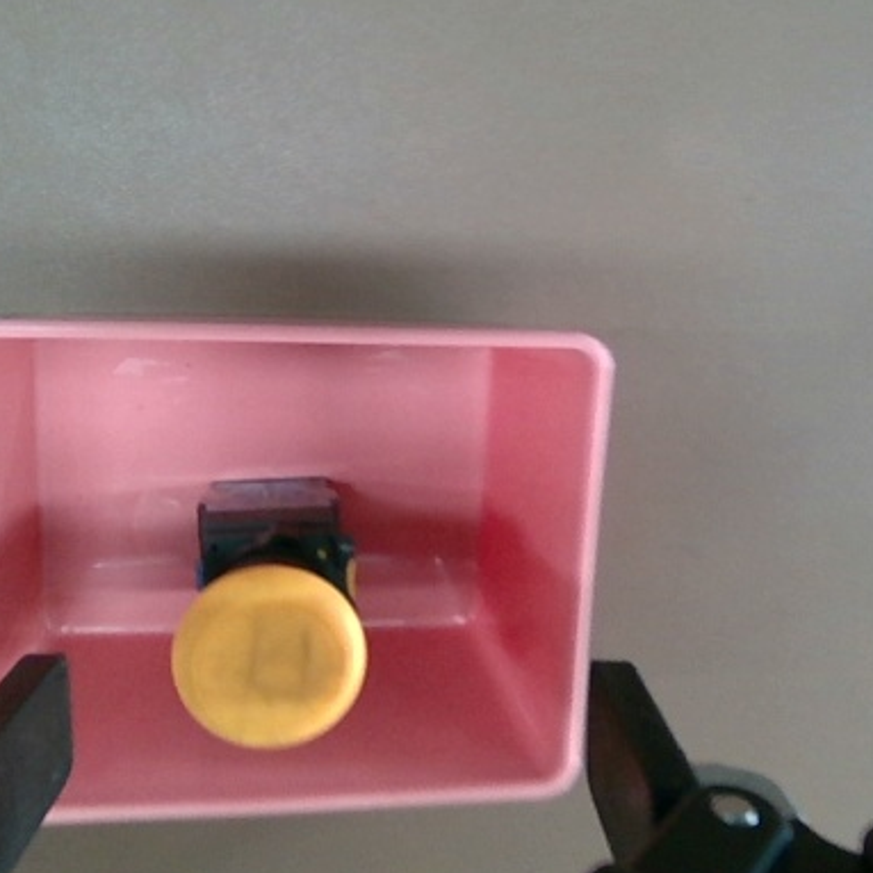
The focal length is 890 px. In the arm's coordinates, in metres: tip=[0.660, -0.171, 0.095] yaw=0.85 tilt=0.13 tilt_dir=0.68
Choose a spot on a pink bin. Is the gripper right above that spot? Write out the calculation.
Pink bin: at (548, 472)
Going straight down, the gripper lands at: (330, 639)
Error right in the image ≈ 0.057 m
Error up in the image ≈ 0.023 m
Image right, in the arm's axes = (cos(yaw), sin(yaw)) = (cos(0.85), sin(0.85)) = (0.660, 0.751)
Image up, in the arm's axes = (-sin(yaw), cos(yaw)) = (-0.751, 0.660)
Move = error right · image right + error up · image up = 0.057 · (0.660, 0.751) + 0.023 · (-0.751, 0.660) = (0.020, 0.058) m
Target = tip + move = (0.660, -0.171) + (0.020, 0.058) = (0.680, -0.113) m
Distance to move = √(0.020² + 0.058²) = 0.061 m
Lined up (within 0.02 m)? 0.061 ≥ 0.02, so no
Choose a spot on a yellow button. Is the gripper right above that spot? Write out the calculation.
Yellow button: at (270, 657)
Going straight down, the gripper lands at: (330, 639)
Error right in the image ≈ -0.013 m
Error up in the image ≈ -0.003 m
Image right, in the arm's axes = (cos(yaw), sin(yaw)) = (cos(0.85), sin(0.85)) = (0.660, 0.751)
Image up, in the arm's axes = (-sin(yaw), cos(yaw)) = (-0.751, 0.660)
Move = error right · image right + error up · image up = -0.013 · (0.660, 0.751) + (-0.003) · (-0.751, 0.660) = (-0.006, -0.012) m
Target = tip + move = (0.660, -0.171) + (-0.006, -0.012) = (0.654, -0.183) m
Distance to move = √((-0.006)² + (-0.012)²) = 0.013 m
Lined up (within 0.02 m)? 0.013 < 0.02, so yes
